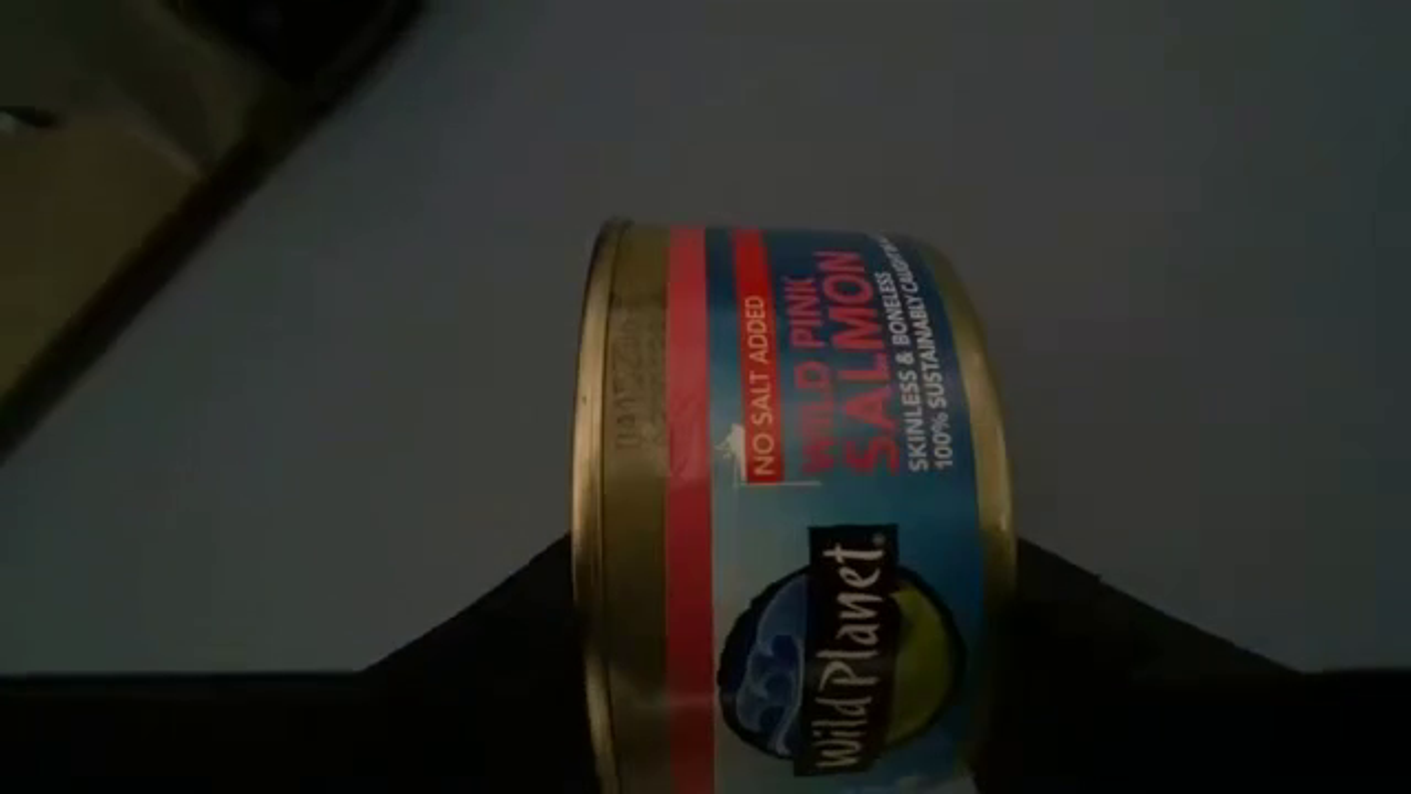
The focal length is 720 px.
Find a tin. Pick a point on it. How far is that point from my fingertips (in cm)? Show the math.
Where the fingertips would meet: pixel (781, 521), depth ≈ 10.9 cm
Tin: pixel (796, 537), depth ≈ 7.2 cm
Forward = object depth - fingertip depth = 7.2 - 10.9 = -3.7 cm
Right of the fingertips ≈ -0.2 cm
Down from the fingertips ≈ -0.5 cm
Distance = √(forward² + right² + down²) = √((-3.7)² + (-0.2)² + (-0.5)²) = 3.7 cm
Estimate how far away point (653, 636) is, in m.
0.072
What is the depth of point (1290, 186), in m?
0.165
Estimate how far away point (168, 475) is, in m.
0.210
